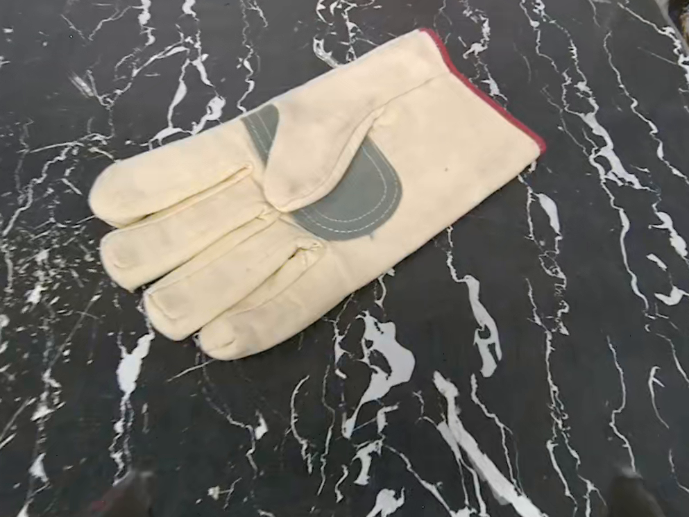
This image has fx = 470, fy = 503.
(1) I need to know which is nearer the camera, the cream work glove near (313, 194) or the point at (204, 422).
Solution: the point at (204, 422)
(2) The point at (383, 49) is it farther from camera than the point at (3, 270)? Answer yes or no.
Solution: yes
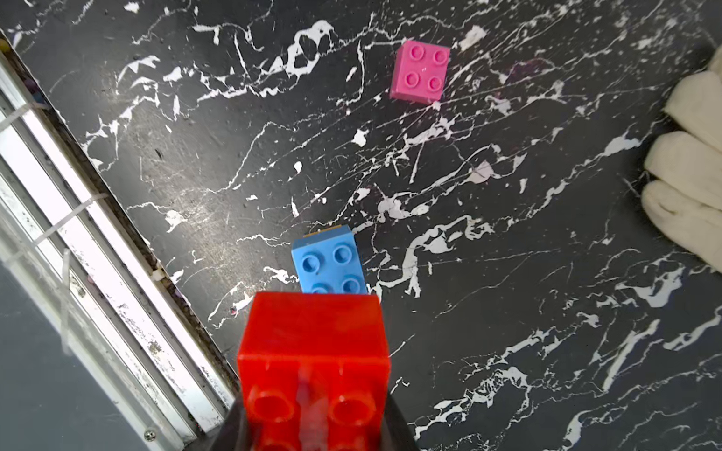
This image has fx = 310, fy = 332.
(3) I need to know which is nearer the camera, the point at (628, 389) or the red lego brick near (312, 343).
Solution: the red lego brick near (312, 343)
(4) The point at (194, 12) is it farther from camera than the point at (537, 218)? Answer yes or no.
Solution: no
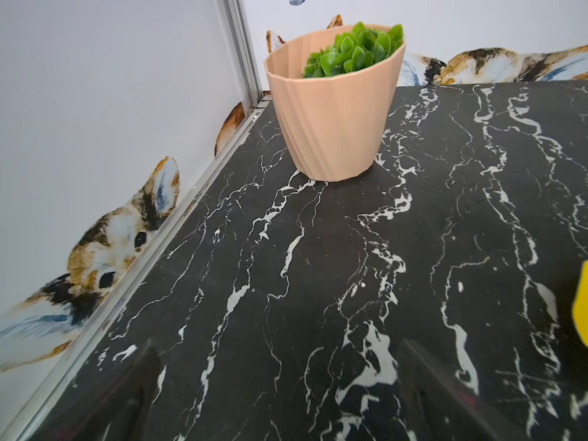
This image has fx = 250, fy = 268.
(5) I need to know which is nearer the camera, the point at (208, 373) or the point at (498, 138).
Solution: the point at (208, 373)
(6) The point at (106, 269) is it farther from camera than the point at (460, 273)? Answer yes or no.
Solution: yes
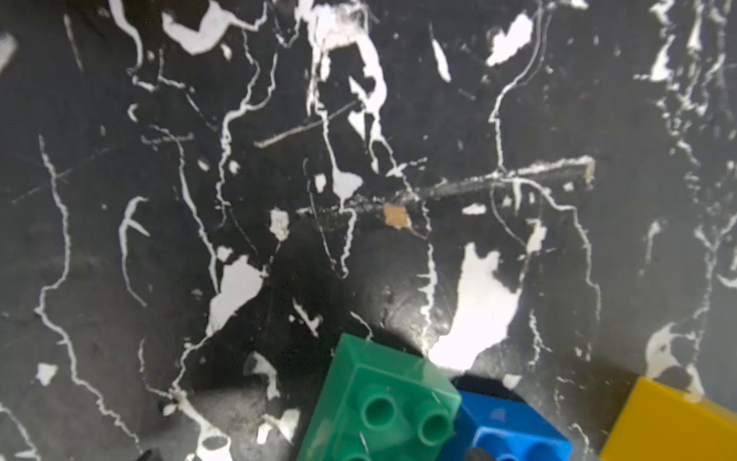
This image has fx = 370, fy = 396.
(7) I need to know which is nearer the camera, the point at (339, 6) or the point at (591, 160).
Solution: the point at (339, 6)
(8) The point at (663, 272) is it farther from camera than the point at (234, 244)? Answer yes or no.
Solution: yes
